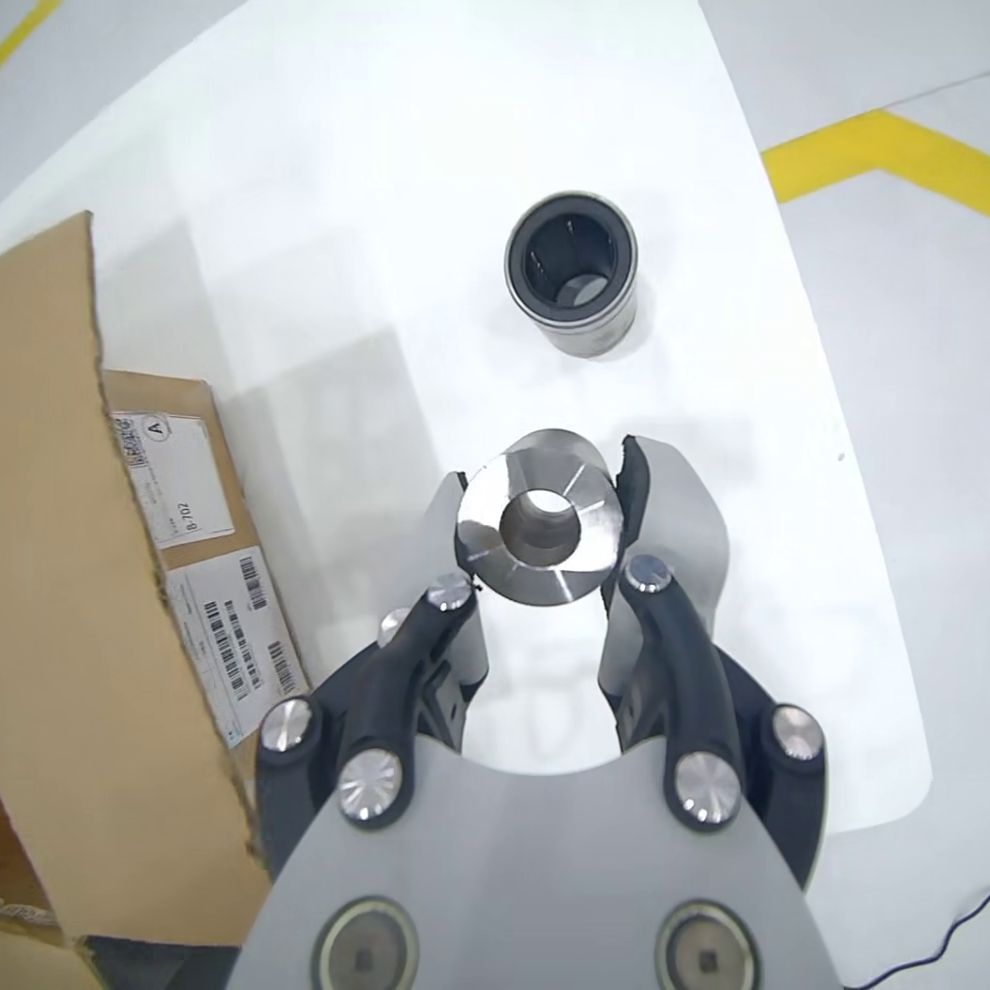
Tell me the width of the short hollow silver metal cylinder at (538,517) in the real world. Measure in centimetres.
3.6cm.
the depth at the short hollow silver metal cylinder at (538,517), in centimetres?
10.5cm.
